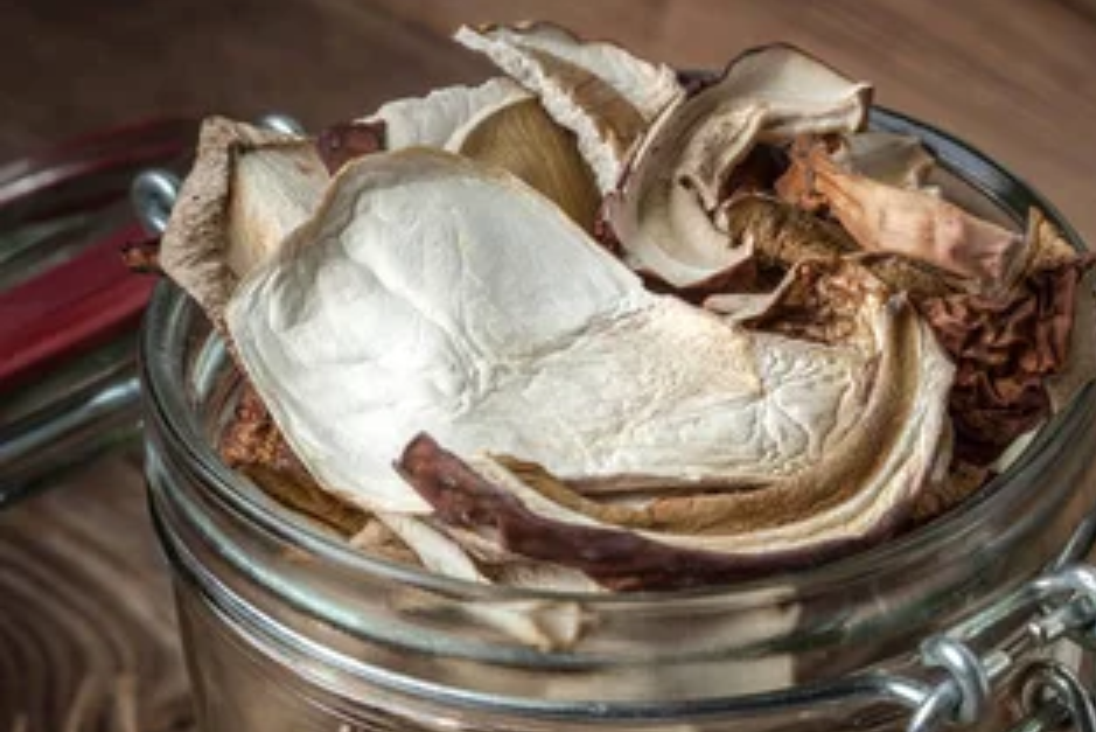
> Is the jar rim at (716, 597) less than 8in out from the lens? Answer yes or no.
no
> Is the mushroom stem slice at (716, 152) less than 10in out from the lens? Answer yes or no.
no
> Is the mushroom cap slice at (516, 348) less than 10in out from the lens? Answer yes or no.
no
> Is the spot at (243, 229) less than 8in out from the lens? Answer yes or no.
no
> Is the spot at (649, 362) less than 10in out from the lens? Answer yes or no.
no
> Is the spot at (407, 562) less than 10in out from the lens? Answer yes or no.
no
